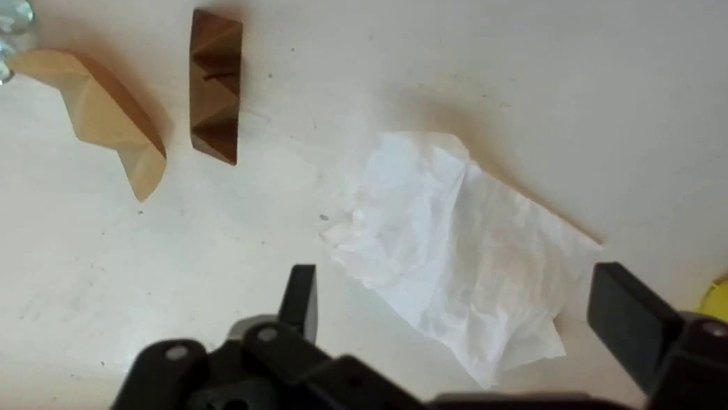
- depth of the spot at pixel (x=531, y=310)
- About 0.322 m.
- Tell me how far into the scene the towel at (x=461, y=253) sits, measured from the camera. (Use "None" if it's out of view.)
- About 0.280 m.
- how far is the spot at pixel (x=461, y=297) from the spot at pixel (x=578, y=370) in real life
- About 0.161 m.
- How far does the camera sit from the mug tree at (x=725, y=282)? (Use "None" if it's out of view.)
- None
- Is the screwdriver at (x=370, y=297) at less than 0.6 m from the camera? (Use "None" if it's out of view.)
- None
